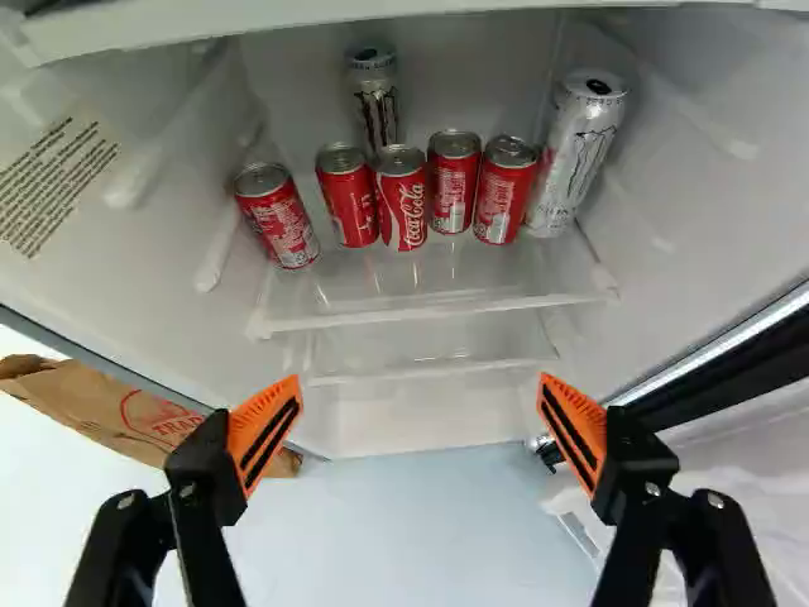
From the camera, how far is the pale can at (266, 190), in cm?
About 28.2 cm.
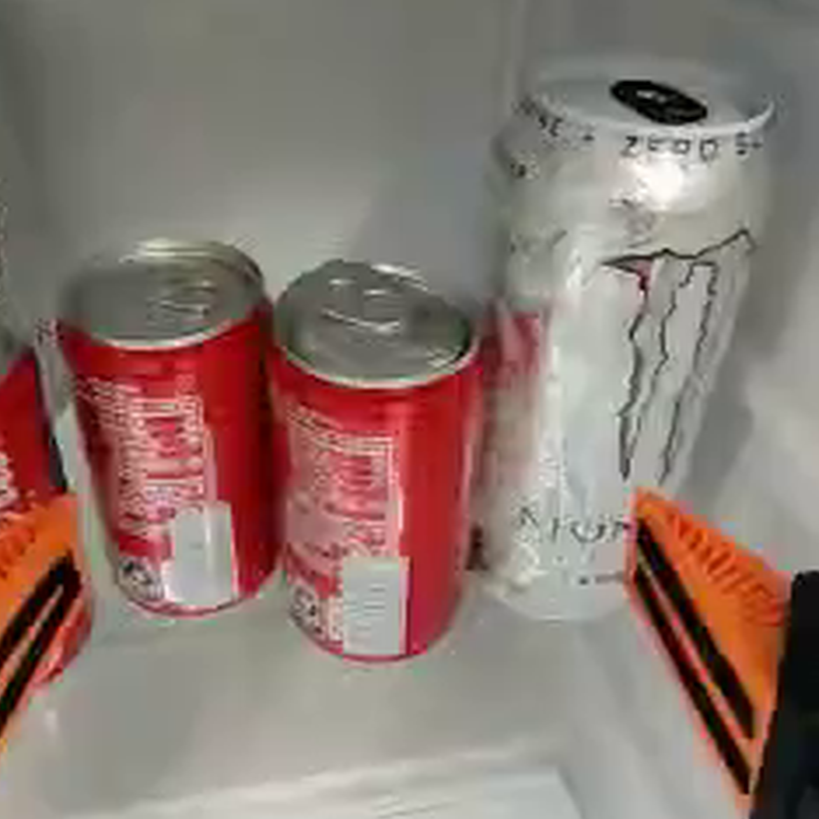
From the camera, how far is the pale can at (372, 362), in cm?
About 19.7 cm.
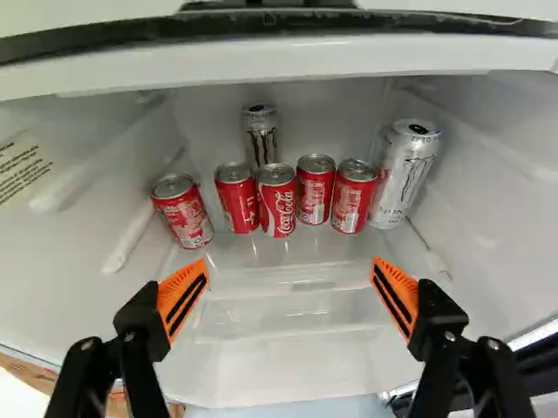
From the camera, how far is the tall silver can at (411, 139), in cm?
About 24.2 cm.
